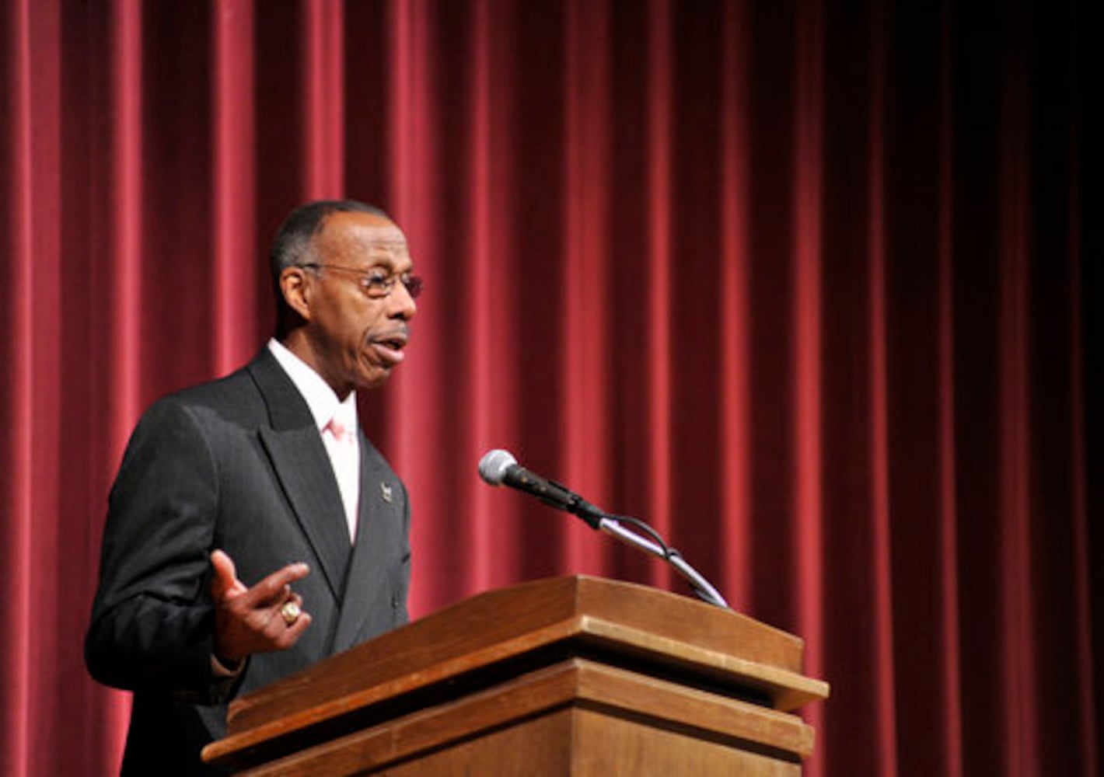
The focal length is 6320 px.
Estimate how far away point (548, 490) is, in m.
5.719
